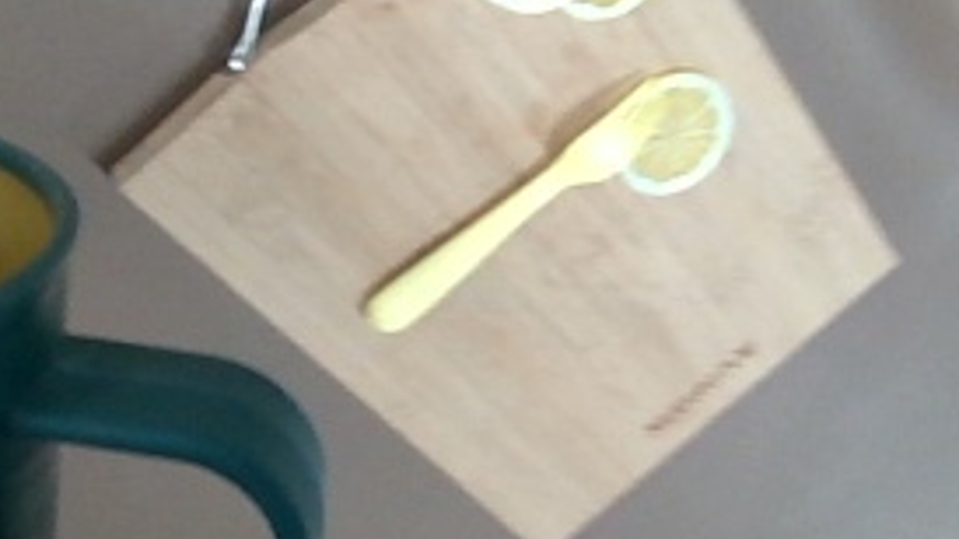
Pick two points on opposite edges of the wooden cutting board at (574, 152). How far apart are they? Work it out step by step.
Actual span ≈ 23.5 cm
Edges: (334, 369), (737, 6)
Apparent span = √((737 − 334)² + (369 − 6)²) = 542 px
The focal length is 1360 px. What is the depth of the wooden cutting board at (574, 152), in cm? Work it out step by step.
Distance from the camera = focal length × actual span ÷ apparent span = 1360 × 23.5 ÷ 542 = 59.0 cm
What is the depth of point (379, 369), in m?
0.615
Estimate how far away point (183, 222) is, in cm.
54.3
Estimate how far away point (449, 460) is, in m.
0.660
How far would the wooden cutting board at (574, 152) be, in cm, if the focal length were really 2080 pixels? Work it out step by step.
Distance from the camera = focal length × actual span ÷ apparent span = 2080 × 23.5 ÷ 542 = 90.2 cm
